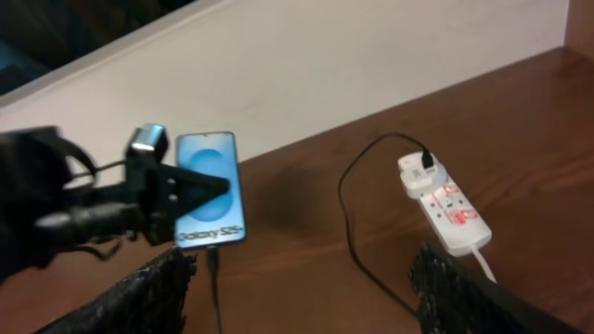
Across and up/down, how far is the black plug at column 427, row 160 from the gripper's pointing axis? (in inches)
right by 8.3 inches, then down by 4.7 inches
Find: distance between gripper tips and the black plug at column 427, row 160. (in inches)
17.5 inches
